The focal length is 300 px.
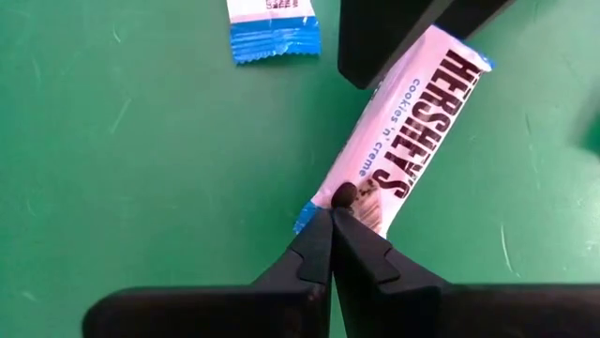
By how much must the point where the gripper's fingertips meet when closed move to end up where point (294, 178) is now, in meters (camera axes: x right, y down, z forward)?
(-0.015, -0.015, 0.003)

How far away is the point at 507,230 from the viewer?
4.66 inches

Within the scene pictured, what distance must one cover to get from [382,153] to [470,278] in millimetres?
61

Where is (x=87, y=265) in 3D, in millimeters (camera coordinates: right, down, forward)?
(-76, 33, 105)

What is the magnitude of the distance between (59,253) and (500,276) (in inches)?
6.38

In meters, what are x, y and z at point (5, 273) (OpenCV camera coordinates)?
(-0.102, 0.035, 0.103)

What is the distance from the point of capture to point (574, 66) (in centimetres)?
12.5

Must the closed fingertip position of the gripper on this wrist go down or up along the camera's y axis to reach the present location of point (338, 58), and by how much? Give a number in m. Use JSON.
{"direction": "up", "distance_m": 0.050}

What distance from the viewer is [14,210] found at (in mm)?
104

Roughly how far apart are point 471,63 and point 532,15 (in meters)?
0.06

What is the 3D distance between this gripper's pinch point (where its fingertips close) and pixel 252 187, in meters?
0.03

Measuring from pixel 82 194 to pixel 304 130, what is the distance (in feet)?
0.27

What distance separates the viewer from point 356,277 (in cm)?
7.2

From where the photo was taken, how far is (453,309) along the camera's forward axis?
3.5cm

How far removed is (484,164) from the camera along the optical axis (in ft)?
0.39

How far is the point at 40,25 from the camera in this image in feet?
0.35

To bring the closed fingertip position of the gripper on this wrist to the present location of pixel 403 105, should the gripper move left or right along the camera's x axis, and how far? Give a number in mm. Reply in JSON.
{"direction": "right", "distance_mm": 22}

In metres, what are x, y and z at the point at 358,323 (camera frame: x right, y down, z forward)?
(0.013, 0.036, 0.072)

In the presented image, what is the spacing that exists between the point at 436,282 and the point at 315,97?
0.255 feet

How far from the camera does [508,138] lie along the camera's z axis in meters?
0.12

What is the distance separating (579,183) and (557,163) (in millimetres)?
12

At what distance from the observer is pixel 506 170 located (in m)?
0.12
